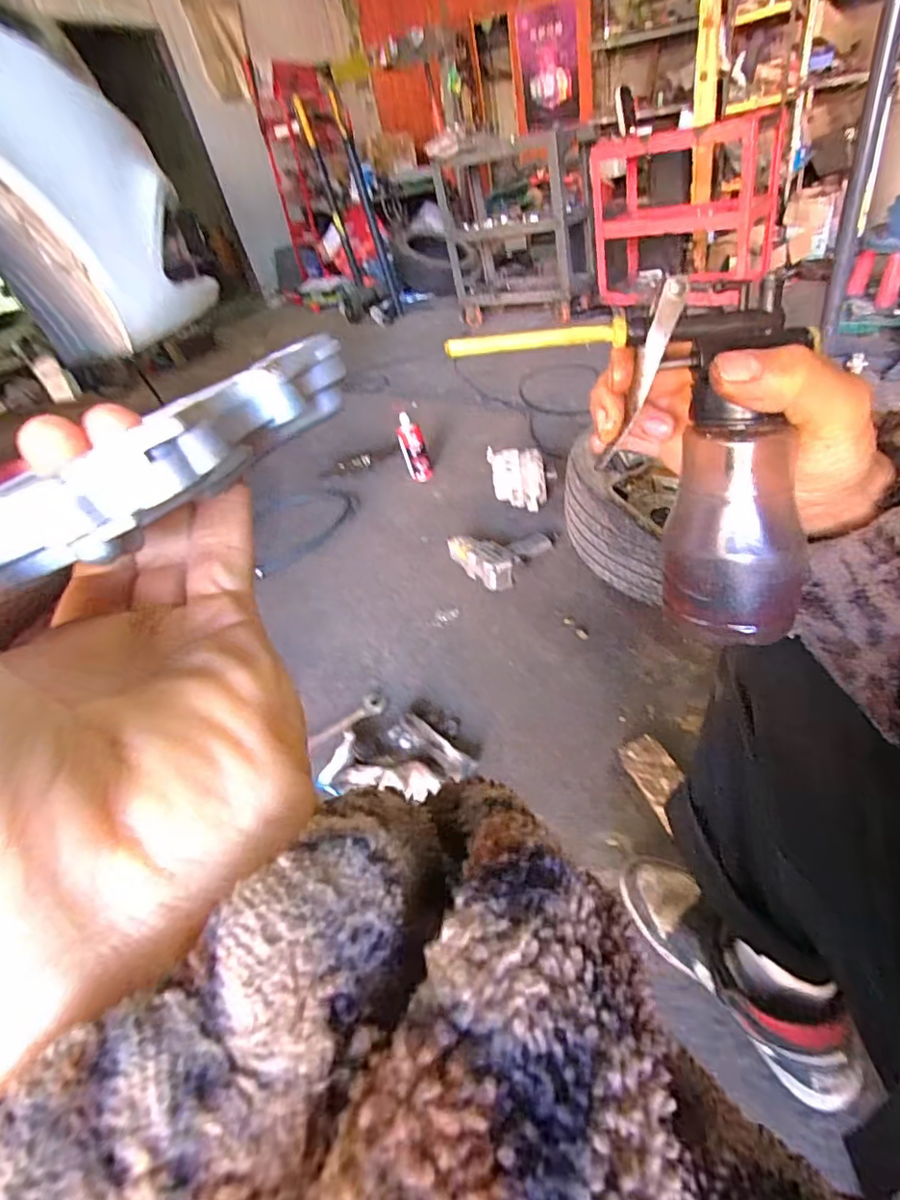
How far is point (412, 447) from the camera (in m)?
1.626
